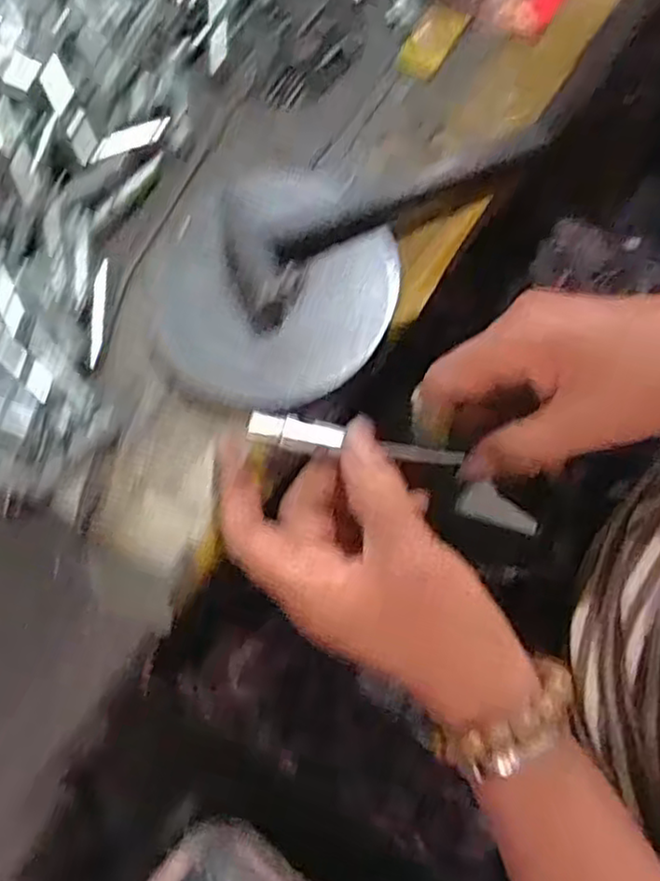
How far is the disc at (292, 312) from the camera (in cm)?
35.5
